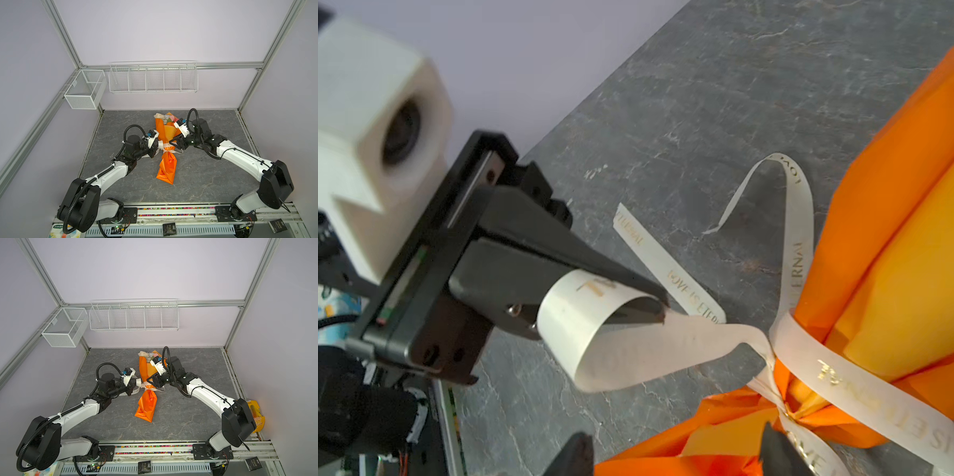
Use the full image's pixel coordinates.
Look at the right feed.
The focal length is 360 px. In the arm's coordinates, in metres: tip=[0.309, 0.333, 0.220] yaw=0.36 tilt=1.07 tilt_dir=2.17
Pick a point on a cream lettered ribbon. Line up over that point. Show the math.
Cream lettered ribbon: pixel (869, 393)
Where the gripper would land: (790, 470)
Error right in the picture ≈ 0.058 m
Error up in the picture ≈ 0.033 m
Picture right, in the arm's axes = (cos(yaw), sin(yaw)) = (cos(0.36), sin(0.36)) = (0.936, 0.352)
Picture up, in the arm's axes = (-sin(yaw), cos(yaw)) = (-0.352, 0.936)
Move = error right * picture right + error up * picture up = 0.058 * (0.936, 0.352) + 0.033 * (-0.352, 0.936) = (0.043, 0.051) m
Target = tip + move = (0.309, 0.333) + (0.043, 0.051) = (0.352, 0.384) m
Length of the move = sqrt(0.043^2 + 0.051^2) = 0.067 m
Lined up already (within 0.02 m)? 0.067 >= 0.02, so no
